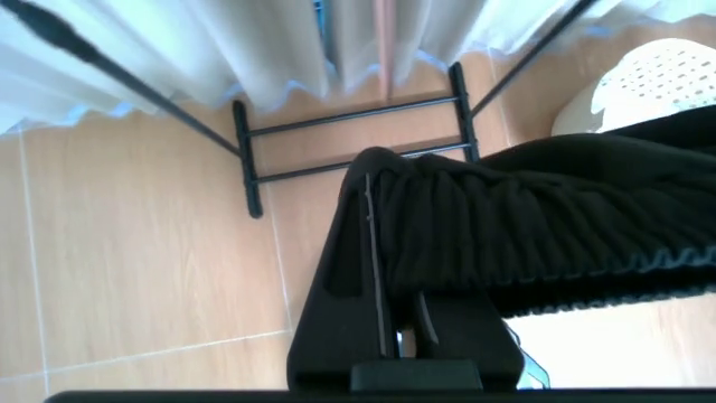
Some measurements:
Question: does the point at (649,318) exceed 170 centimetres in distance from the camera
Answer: No.

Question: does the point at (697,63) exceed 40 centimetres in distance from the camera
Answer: Yes.

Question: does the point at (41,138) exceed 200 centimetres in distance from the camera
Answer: No.

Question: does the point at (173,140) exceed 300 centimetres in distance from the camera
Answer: No.

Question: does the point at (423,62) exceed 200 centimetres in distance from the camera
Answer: No.

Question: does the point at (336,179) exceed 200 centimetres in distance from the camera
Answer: No.

